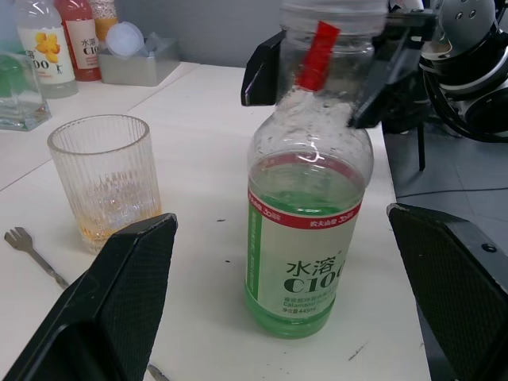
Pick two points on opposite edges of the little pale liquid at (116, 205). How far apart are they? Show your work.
Actual size ≈ 5.9 cm
Edges: (80, 228), (146, 187)
Size in the image = sqrt((146 - 80)^2 + (228 - 187)^2) = 78 px
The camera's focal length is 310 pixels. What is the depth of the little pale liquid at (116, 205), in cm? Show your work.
Depth = focal length * actual size / size in the image = 310 * 5.9 / 78 = 23.4 cm
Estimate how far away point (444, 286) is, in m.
0.073
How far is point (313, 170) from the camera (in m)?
0.143
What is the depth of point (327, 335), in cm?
20.1
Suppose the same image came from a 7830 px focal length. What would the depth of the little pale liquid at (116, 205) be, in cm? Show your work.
Depth = focal length * actual size / size in the image = 7830 * 5.9 / 78 = 592.3 cm
